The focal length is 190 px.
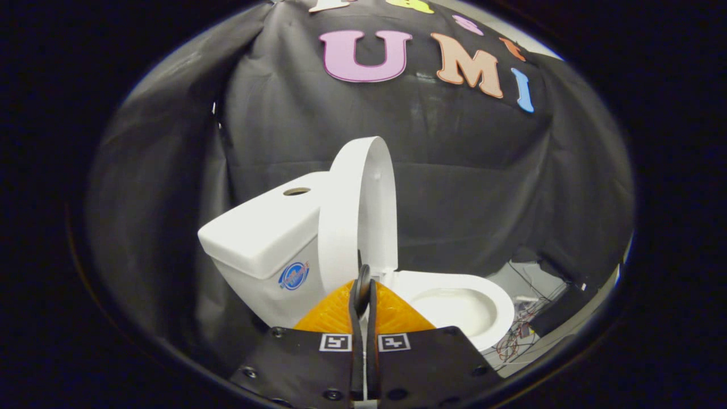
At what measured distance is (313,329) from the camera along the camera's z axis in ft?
0.249

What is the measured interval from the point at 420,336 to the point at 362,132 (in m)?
0.578

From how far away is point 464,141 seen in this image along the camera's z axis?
56.8 centimetres

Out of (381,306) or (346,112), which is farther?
(346,112)

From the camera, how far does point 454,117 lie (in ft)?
1.708

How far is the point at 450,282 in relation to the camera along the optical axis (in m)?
0.441

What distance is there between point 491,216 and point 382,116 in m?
0.692

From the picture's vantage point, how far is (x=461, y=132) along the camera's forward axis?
550 millimetres

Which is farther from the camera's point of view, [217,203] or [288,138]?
[288,138]

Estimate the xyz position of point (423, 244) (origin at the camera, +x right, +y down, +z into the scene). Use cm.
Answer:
(23.0, 15.7, 74.6)

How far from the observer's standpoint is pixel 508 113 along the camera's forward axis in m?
0.505

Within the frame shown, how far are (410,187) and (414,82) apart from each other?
42.4 centimetres

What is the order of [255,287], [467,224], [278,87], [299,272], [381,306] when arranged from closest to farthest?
[381,306] → [255,287] → [299,272] → [278,87] → [467,224]

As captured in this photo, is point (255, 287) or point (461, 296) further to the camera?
point (461, 296)

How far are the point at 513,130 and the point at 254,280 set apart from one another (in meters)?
0.991

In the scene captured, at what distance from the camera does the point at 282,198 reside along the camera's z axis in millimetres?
276

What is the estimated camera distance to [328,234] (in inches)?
5.05

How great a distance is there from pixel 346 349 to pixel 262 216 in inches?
8.29

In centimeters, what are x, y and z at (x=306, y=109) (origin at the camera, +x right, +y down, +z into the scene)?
(-18.7, -35.5, 46.4)

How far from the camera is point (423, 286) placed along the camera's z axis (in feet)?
1.396

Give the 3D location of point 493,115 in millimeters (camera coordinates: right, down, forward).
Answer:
(494, -437, 514)

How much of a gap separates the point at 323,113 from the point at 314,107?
40mm

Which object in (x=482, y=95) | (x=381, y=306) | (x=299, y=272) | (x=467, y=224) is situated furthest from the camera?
(x=467, y=224)
